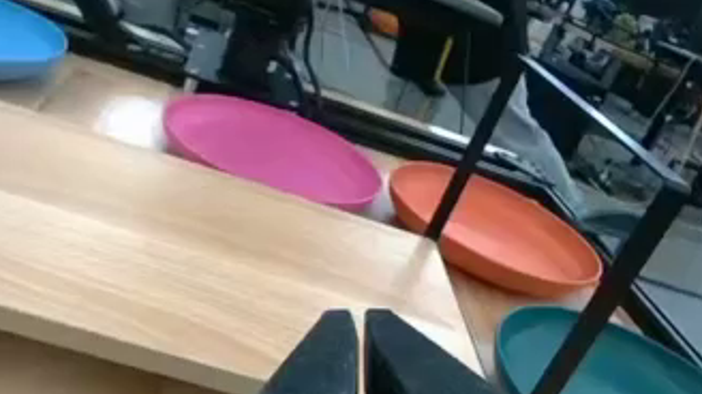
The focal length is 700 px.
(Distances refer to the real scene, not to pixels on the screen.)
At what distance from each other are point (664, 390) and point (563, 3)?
4638mm

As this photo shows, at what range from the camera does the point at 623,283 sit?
379mm

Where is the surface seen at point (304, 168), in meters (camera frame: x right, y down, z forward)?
(-0.043, -0.026, 0.638)

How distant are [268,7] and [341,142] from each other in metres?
0.147

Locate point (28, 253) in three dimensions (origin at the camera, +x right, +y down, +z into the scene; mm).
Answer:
(-140, 25, 293)

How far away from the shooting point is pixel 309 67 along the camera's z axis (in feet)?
2.491

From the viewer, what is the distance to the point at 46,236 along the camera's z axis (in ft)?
1.017

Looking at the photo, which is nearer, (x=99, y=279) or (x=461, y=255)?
(x=99, y=279)

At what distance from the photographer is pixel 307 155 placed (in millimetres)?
658

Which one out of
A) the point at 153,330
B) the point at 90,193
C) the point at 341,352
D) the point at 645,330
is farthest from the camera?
the point at 645,330

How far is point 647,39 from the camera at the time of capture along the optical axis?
14.938 feet

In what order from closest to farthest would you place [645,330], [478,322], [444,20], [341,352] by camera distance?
[341,352] → [478,322] → [645,330] → [444,20]

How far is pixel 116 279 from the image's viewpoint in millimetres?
303

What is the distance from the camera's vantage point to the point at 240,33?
2.305ft

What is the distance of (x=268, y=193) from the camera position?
0.450 meters

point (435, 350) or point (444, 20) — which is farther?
point (444, 20)

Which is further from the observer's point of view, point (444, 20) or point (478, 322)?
point (444, 20)

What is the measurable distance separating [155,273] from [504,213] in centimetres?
46.9

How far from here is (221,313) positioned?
0.310 m

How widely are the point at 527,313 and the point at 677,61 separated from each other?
449.3cm

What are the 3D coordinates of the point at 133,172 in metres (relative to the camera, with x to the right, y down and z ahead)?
(-0.129, -0.015, 0.407)

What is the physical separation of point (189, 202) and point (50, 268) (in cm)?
11.6

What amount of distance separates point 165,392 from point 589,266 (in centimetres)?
44.3
